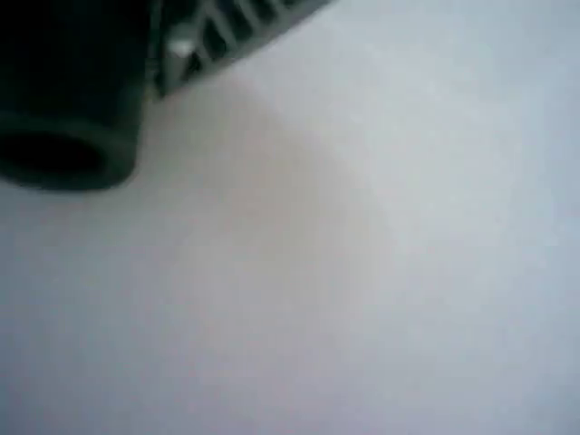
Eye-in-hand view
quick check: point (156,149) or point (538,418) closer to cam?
Point (156,149)
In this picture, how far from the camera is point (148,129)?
131 mm
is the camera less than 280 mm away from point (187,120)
Yes
